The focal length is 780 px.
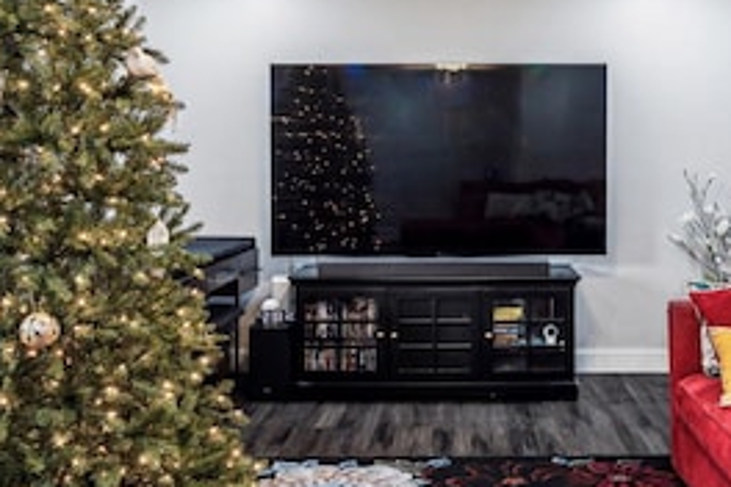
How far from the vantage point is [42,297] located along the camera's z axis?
7.08 ft

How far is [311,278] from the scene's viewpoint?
4.49 m

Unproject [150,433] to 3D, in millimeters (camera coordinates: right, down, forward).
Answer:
(-582, 520, 2344)

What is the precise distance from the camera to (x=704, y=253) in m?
4.51

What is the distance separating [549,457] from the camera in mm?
3463

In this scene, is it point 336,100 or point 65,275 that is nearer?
point 65,275

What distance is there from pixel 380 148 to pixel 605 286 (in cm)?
162

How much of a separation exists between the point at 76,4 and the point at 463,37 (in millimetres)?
2910

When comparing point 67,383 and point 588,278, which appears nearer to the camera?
point 67,383

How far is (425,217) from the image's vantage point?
183 inches

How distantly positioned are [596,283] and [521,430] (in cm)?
129

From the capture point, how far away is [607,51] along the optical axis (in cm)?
460

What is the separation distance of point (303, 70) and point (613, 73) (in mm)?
1898

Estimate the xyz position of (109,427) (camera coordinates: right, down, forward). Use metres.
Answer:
(-0.66, 0.48, 2.23)

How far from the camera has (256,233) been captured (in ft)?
16.3

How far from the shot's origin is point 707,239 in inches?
177

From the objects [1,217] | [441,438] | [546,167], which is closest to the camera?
[1,217]

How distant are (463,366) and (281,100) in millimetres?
1891

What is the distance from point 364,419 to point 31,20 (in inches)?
105

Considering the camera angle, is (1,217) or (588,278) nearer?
(1,217)

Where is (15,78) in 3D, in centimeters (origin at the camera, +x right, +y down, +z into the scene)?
(-90, -44, 214)

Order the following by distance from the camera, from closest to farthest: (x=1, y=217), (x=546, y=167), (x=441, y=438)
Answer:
1. (x=1, y=217)
2. (x=441, y=438)
3. (x=546, y=167)

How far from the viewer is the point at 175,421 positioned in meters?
2.37
